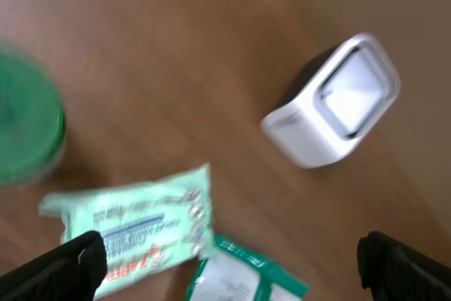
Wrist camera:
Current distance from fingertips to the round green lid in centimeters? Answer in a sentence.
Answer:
The round green lid lies roughly 11.9 cm from the fingertips.
